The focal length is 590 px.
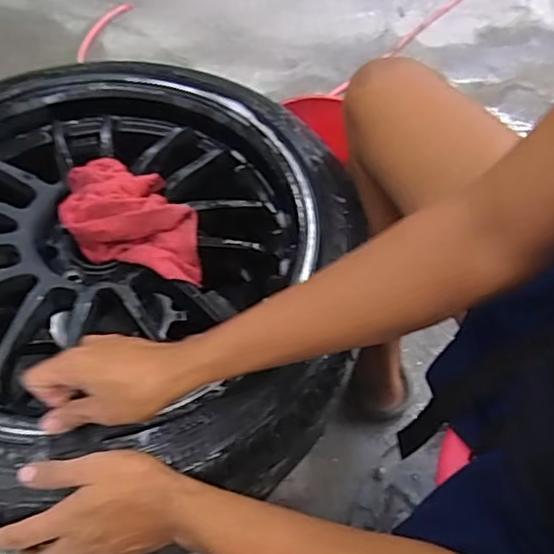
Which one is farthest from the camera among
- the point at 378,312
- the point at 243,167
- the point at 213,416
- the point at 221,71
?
the point at 221,71

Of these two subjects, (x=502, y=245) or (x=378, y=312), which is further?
(x=378, y=312)

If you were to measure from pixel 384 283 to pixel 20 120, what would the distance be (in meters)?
0.547

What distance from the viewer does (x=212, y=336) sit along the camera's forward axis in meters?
0.457

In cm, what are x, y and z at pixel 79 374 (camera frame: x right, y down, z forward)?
(-15.7, 7.7, 46.7)

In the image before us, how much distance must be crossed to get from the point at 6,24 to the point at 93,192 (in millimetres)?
1232

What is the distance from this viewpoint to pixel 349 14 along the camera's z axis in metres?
1.679

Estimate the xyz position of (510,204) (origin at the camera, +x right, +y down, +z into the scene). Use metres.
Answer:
(0.142, -0.044, 0.358)

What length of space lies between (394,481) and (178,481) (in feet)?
1.580

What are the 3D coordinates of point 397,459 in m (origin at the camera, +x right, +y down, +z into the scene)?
(0.176, 0.266, 0.856)

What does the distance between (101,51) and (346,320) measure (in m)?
1.356

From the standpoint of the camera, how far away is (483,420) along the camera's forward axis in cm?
50.3

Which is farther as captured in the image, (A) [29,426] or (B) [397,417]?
(B) [397,417]

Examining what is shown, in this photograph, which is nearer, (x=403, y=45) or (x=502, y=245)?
(x=502, y=245)

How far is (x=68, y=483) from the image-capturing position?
0.458 meters

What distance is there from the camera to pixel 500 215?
0.365m

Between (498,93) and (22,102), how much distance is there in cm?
122.0

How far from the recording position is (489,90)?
153.1cm

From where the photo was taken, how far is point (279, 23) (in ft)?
5.312

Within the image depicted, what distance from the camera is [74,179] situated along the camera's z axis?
2.144 ft

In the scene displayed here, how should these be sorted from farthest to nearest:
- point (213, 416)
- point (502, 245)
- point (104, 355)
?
point (213, 416) → point (104, 355) → point (502, 245)

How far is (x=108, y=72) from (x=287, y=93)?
79.2 cm

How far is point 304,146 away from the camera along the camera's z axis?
0.710 meters
